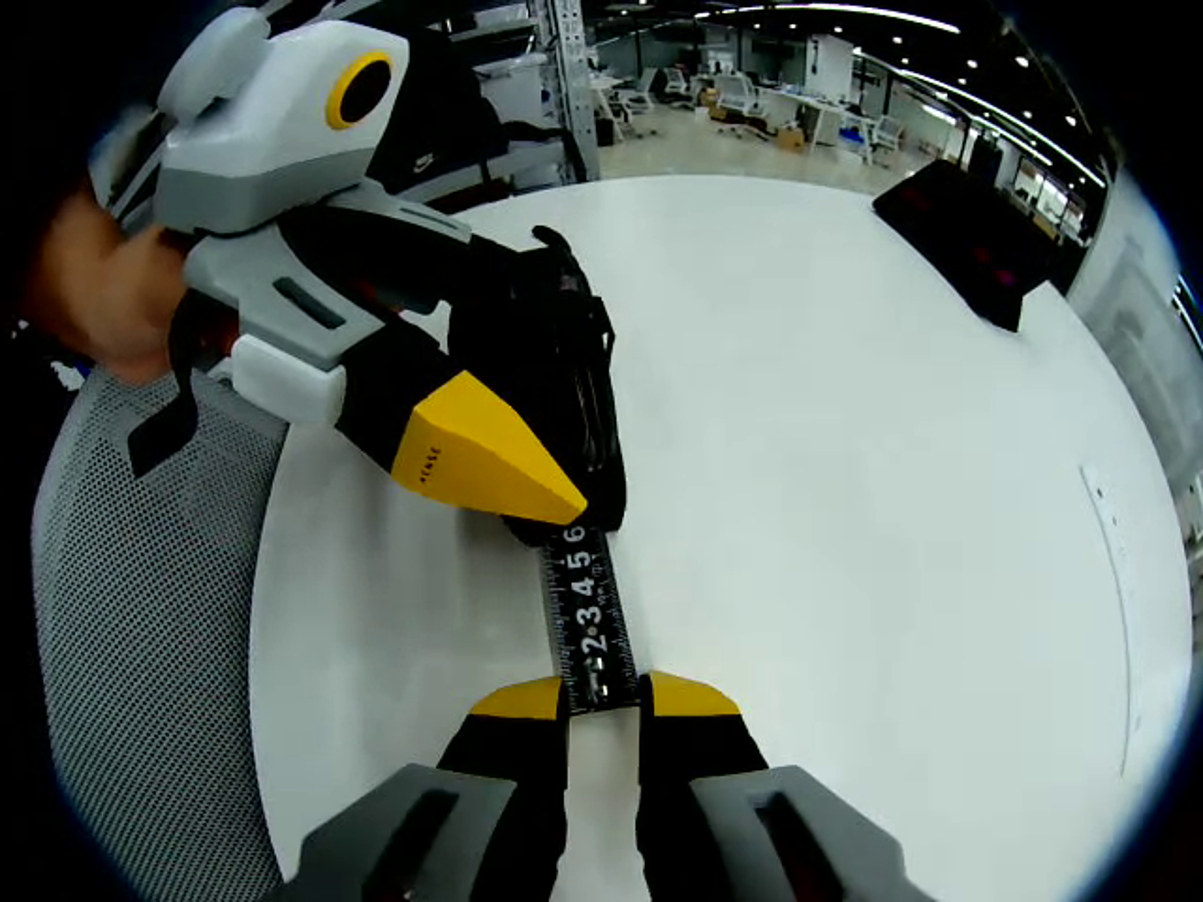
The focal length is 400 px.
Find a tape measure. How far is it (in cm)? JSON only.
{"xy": [587, 624], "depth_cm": 11.7}
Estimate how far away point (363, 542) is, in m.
0.16
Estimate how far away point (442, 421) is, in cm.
9.5
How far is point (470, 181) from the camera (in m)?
0.72
